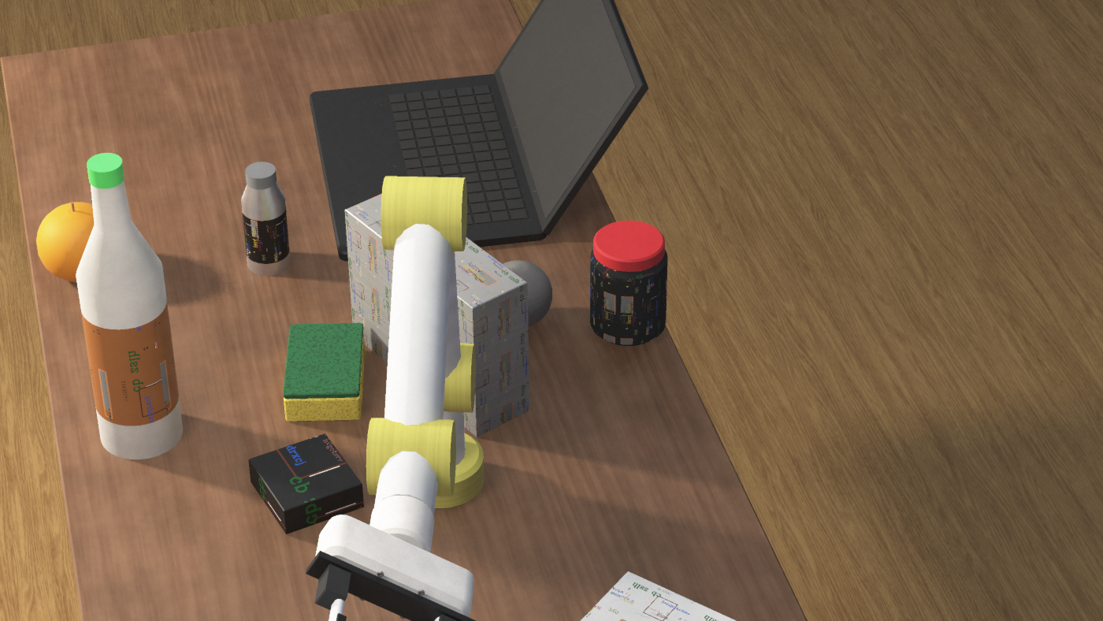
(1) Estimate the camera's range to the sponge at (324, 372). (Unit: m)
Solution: 2.32 meters
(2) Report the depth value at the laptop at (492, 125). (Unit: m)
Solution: 2.70 meters
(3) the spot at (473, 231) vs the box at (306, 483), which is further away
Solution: The spot at (473, 231)
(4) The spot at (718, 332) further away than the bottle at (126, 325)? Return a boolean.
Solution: True
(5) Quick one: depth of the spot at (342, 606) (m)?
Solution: 1.78 meters
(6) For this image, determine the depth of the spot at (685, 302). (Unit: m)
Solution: 3.95 meters
